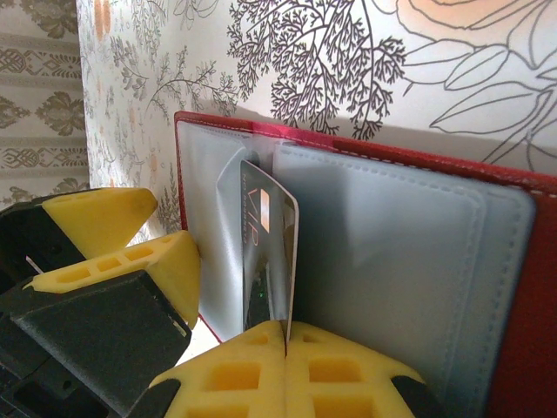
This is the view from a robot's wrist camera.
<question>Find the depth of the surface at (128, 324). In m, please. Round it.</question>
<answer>0.11</answer>
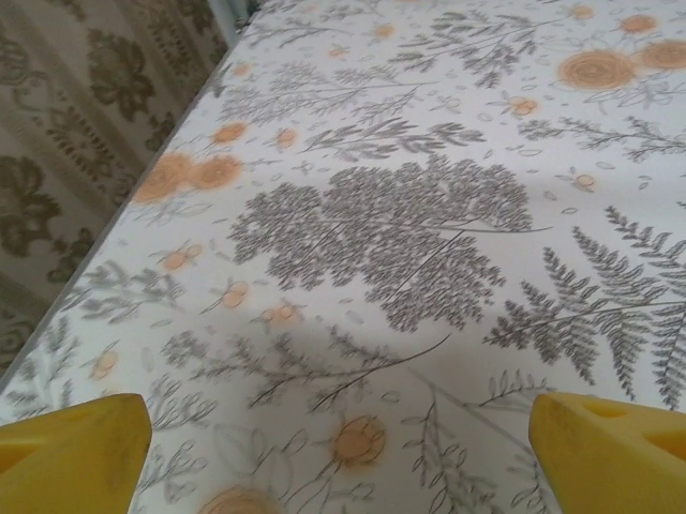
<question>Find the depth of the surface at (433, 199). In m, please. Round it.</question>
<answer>0.22</answer>
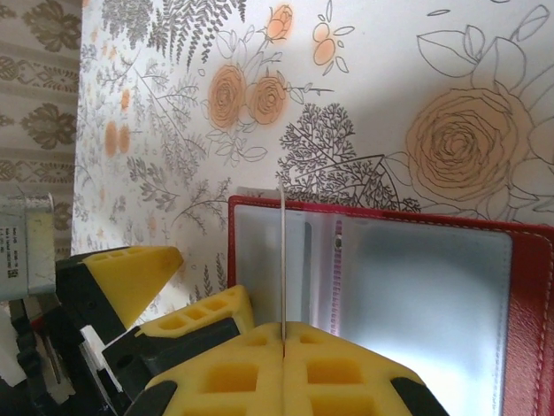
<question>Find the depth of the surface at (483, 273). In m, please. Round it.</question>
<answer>0.11</answer>
